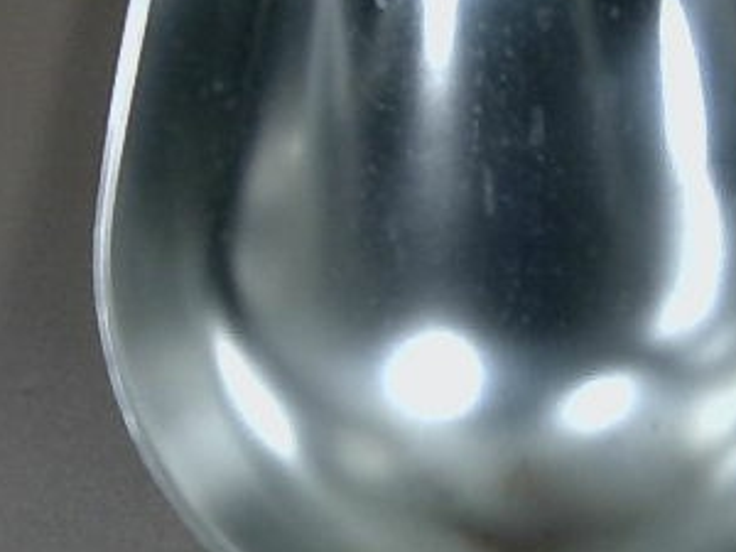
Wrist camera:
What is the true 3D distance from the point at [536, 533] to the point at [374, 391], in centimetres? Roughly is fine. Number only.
3
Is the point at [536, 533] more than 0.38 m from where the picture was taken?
No
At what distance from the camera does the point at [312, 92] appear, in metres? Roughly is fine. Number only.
0.17
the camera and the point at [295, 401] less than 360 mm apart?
Yes
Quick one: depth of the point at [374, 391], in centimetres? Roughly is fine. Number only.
16
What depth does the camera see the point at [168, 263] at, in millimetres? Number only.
163
